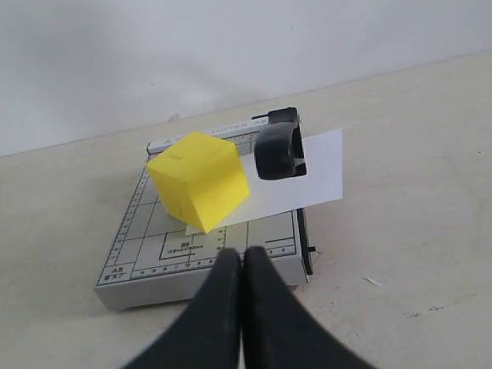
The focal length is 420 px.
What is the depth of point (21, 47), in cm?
61.4
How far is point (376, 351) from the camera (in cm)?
28.8
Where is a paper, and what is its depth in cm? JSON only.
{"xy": [272, 198], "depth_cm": 38.8}
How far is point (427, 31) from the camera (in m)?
0.572
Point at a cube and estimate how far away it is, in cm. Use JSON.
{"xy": [198, 176], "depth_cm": 34.9}
